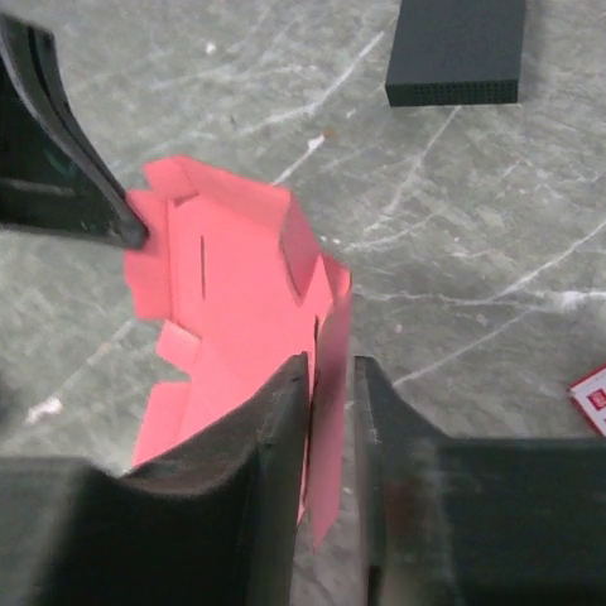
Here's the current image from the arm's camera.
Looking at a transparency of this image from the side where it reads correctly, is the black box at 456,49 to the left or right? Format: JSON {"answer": "right"}
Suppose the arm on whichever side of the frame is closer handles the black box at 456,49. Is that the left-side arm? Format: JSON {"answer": "no"}
